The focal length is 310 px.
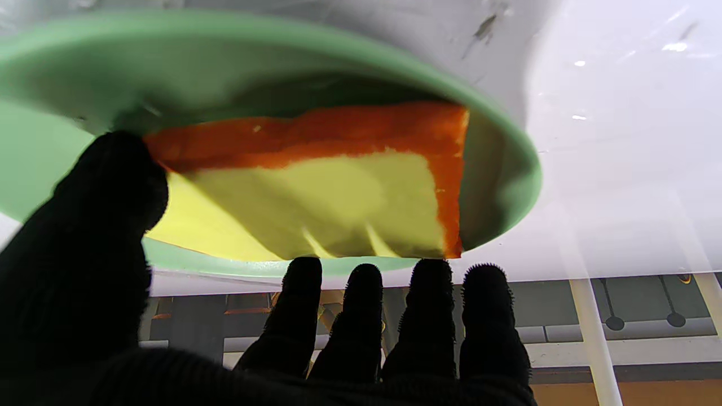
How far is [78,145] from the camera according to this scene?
9.1cm

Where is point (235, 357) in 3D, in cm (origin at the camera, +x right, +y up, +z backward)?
(-15.8, -20.5, -42.9)

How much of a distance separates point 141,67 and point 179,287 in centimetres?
36.7

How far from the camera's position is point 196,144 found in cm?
8.2

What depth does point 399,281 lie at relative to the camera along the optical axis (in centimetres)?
36.0

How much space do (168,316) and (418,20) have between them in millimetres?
527

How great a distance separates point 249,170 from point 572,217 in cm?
18.4

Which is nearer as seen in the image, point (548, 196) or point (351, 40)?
point (351, 40)

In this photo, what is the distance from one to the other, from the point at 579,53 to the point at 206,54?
8.6 centimetres

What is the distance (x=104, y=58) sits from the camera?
67 mm

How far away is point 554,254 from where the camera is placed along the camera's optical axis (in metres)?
0.256

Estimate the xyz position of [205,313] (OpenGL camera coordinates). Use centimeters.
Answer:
(-21.1, -15.0, -45.1)

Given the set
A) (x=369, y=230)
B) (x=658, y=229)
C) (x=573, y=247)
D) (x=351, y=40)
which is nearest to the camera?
(x=351, y=40)

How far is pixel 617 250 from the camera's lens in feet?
0.812

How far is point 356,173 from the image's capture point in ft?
0.264

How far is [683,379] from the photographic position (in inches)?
12.65

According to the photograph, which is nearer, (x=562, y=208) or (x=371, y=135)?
(x=371, y=135)

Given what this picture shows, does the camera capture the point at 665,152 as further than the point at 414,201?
Yes

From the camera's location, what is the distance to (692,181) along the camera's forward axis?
13.7 centimetres

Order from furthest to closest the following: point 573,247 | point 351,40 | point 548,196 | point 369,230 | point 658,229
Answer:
point 573,247
point 658,229
point 548,196
point 369,230
point 351,40

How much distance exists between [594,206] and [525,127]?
101mm

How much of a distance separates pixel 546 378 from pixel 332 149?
1.358ft

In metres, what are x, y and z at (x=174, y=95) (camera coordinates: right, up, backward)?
(-0.043, 0.029, -0.076)
